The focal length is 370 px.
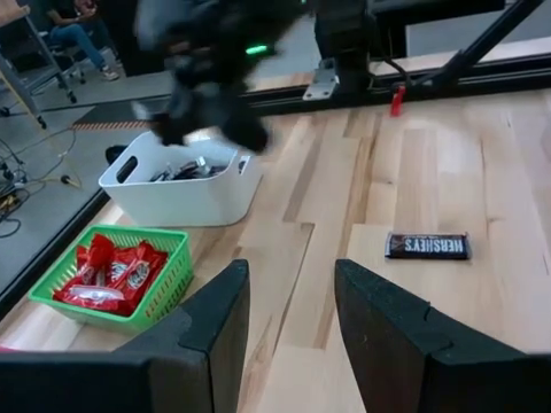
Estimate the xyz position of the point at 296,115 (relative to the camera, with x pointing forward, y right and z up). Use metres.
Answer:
(0.660, 0.037, 0.161)

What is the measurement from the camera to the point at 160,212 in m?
0.481

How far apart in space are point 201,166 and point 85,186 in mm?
2377

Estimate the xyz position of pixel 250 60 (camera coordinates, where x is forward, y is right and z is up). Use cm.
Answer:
(31.5, -2.1, 12.4)

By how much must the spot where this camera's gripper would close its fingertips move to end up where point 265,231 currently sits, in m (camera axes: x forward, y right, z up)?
(0.342, -0.018, -0.010)

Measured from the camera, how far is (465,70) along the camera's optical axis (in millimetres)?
569

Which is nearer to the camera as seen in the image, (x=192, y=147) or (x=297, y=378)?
(x=297, y=378)

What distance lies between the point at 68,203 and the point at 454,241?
263.0 cm

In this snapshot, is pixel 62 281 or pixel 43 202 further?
pixel 43 202

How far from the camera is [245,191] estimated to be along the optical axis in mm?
477

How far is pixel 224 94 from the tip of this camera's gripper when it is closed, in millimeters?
229

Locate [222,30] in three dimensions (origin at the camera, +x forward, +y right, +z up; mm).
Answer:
(289, -42, 138)

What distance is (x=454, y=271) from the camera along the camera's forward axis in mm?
346

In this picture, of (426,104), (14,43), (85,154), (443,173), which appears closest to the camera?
(443,173)

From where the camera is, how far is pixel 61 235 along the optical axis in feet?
1.716

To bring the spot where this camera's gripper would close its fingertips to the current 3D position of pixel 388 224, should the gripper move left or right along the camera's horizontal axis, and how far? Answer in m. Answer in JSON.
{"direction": "right", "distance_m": 0.118}

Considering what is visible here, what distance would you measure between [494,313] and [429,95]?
39.0 centimetres

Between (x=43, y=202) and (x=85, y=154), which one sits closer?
(x=43, y=202)

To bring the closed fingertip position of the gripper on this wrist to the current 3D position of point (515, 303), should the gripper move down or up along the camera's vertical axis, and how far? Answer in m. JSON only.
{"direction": "down", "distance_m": 0.059}

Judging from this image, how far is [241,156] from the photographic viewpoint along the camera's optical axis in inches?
18.08

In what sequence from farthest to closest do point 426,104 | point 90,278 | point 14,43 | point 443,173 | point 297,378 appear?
point 14,43
point 426,104
point 443,173
point 90,278
point 297,378

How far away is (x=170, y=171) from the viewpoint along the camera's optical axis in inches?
23.23

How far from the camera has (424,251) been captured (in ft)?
1.187

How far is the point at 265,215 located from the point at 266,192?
4.8 centimetres

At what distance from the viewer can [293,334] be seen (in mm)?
336

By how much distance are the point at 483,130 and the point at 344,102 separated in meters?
0.220

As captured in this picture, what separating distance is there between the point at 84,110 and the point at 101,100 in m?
0.245
